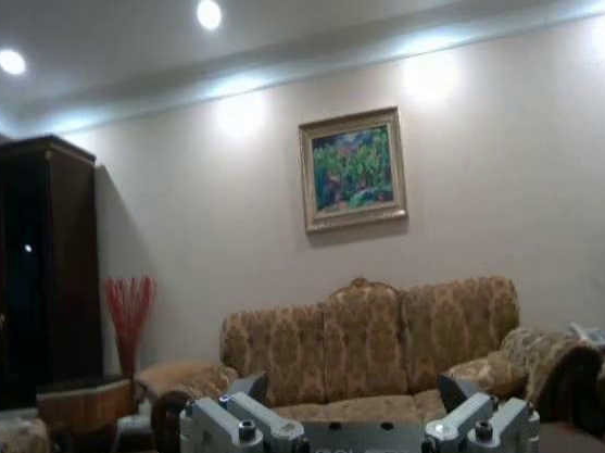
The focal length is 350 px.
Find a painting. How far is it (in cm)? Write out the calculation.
Location: (351, 152)
Edges: (302, 174), (402, 165)
Size in the image = √((402 − 302)² + (174 − 165)²) = 100 px
True size ≈ 78.2 cm
Depth = focal length × true size / size in the image = 350 × 78.2 / 100 = 273.7 cm
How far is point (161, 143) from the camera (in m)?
3.010
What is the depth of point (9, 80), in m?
2.848
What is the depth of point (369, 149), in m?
2.770
